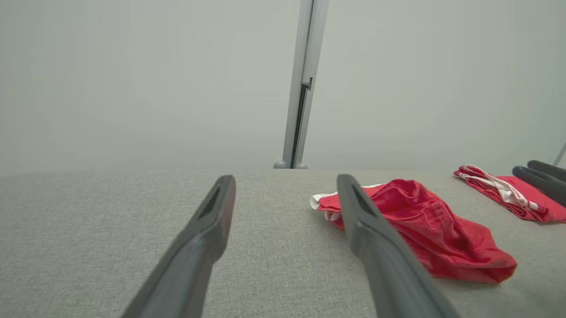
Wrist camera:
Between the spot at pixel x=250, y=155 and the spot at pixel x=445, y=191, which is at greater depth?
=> the spot at pixel x=250, y=155
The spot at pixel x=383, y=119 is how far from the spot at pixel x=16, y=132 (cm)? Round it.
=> 100cm
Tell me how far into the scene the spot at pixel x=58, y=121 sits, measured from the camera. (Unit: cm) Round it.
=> 65cm
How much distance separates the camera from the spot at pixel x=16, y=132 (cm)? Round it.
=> 64cm
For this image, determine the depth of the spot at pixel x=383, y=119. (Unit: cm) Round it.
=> 79cm
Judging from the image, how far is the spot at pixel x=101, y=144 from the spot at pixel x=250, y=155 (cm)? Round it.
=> 40cm
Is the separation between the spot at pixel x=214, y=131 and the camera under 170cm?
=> yes
